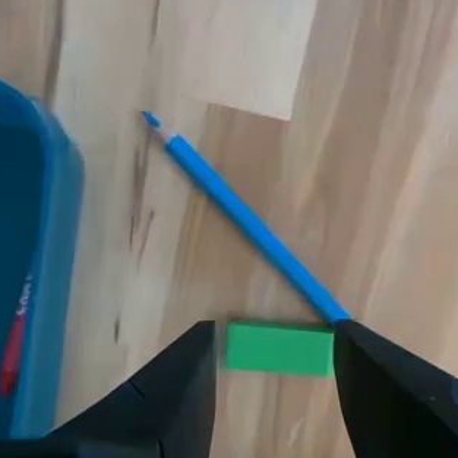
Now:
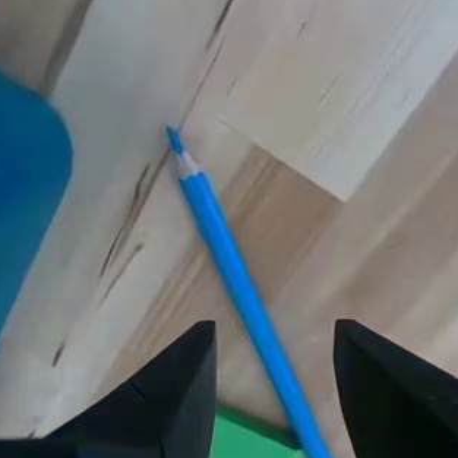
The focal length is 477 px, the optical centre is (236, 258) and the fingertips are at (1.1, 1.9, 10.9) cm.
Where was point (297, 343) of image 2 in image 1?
[300, 243]
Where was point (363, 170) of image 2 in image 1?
[291, 94]
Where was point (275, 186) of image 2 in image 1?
[236, 127]
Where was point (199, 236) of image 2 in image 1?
[195, 186]
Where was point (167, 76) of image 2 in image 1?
[130, 76]
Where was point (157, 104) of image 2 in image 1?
[129, 99]
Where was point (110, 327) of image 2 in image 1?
[150, 287]
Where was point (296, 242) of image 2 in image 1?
[266, 164]
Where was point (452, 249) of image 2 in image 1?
[378, 128]
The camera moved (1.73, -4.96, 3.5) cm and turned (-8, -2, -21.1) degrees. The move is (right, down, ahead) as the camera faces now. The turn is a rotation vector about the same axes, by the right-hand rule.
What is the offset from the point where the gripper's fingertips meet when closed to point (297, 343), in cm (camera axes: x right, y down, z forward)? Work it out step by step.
Same point in image 1: (300, 243)
Lens distortion: small
Without the rotation = (300, 243) rotated by (8, 2, 21.1) degrees = (331, 205)
Parallax in y = 205 − 343 = -138 px
Pixels from centre = 205 − 258 = -53 px
Depth = (focal length × move down − pixels from centre × move ahead) / parallax = (477 × (-4.96) − (-53) × 3.5) / (-138) = (-2365.92 − (-185.5)) / (-138) = -2180.42 / (-138) = 15.8 cm
Right of the camera = (x − centre x) × depth / focal length = (297 − 236) × 15.8 / 477 = 2.0 cm
Down from the camera = (y − centre y) × depth / focal length = (343 − 258) × 15.8 / 477 = 2.8 cm
Offset = (right, down, depth) − fingertips = (2.0, 2.8, 15.8) − (1.1, 1.9, 10.9) = (0.9, 0.9, 4.9) cm
Between the fingers? no
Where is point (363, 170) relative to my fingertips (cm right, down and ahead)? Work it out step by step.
Same point in image 1: (291, 94)
Lens distortion: small
Without the rotation = (291, 94) rotated by (8, 2, 21.1) degrees = (383, 52)
Parallax in y = 52 − 170 = -118 px
Pixels from centre = 52 − 258 = -206 px
Depth = (focal length × move down − pixels from centre × move ahead) / parallax = (477 × (-4.96) − (-206) × 3.5) / (-118) = (-2365.92 − (-721)) / (-118) = -1644.92 / (-118) = 13.9 cm
Right of the camera = (x − centre x) × depth / focal length = (363 − 236) × 13.9 / 477 = 3.7 cm
Down from the camera = (y − centre y) × depth / focal length = (170 − 258) × 13.9 / 477 = -2.6 cm
Offset = (right, down, depth) − fingertips = (3.7, -2.6, 13.9) − (1.1, 1.9, 10.9) = (2.6, -4.5, 3.0) cm
Between the fingers? no
